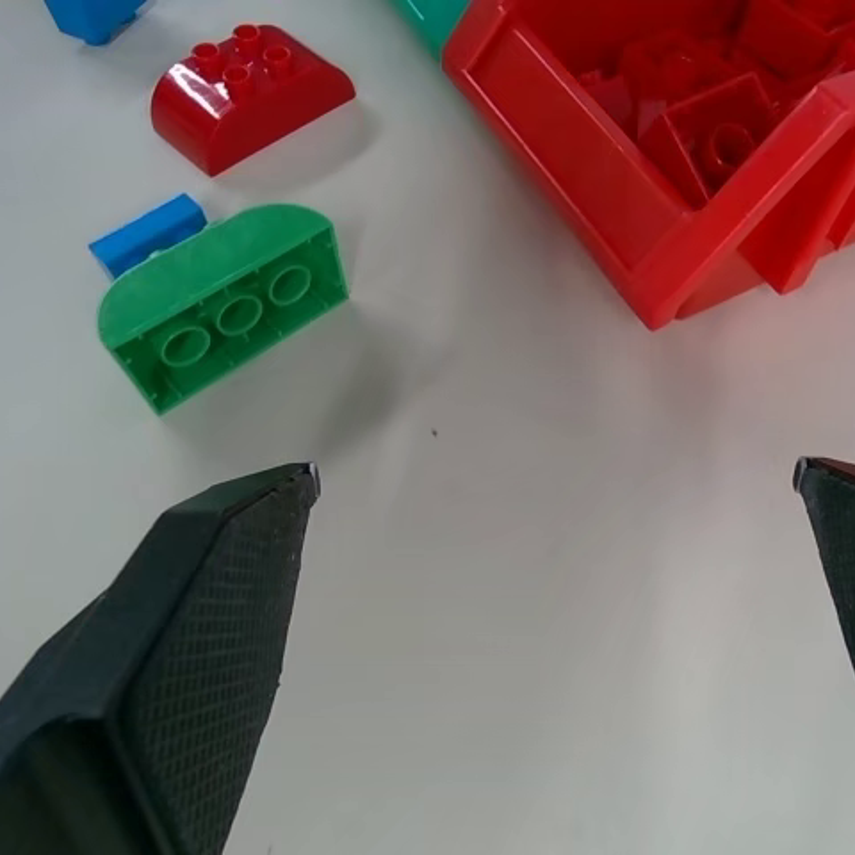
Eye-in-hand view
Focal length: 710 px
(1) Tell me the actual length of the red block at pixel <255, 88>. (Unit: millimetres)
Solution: Around 57mm
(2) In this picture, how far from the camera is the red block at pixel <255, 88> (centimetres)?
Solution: Around 22.7cm
